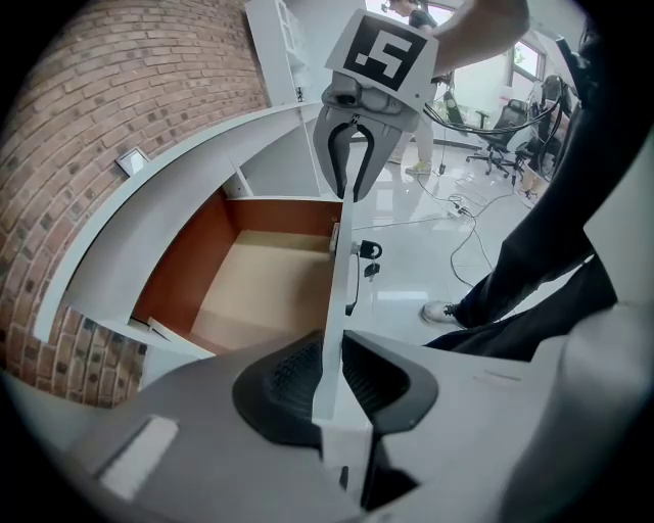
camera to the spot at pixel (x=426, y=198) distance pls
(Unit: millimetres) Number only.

1088

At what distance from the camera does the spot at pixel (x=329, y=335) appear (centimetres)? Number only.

10.5

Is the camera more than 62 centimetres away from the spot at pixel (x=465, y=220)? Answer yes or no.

Yes

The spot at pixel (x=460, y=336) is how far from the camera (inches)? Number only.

13.0

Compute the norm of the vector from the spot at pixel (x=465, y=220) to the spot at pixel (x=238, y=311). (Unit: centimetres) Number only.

137.7

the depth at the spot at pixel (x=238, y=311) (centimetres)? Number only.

22.6

